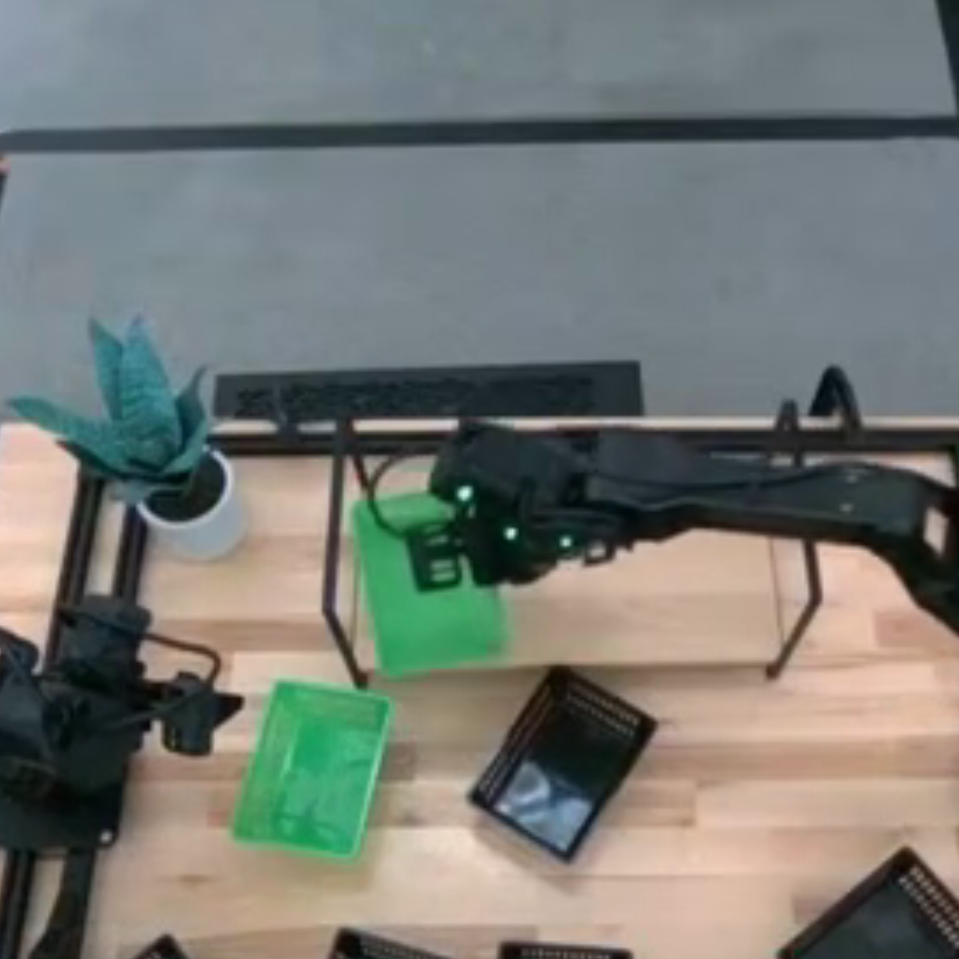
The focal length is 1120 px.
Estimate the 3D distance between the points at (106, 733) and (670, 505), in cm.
40.0
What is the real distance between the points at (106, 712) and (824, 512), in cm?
48.5
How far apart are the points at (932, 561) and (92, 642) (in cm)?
59.7
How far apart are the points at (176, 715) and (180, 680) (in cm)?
2.6
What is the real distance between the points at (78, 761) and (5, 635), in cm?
10.3
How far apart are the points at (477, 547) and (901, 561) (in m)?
0.34
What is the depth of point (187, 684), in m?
0.81
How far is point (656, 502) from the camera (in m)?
0.75
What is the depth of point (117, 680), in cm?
81.7
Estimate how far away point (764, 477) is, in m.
0.74
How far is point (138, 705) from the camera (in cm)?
83.3
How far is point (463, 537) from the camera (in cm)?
90.6
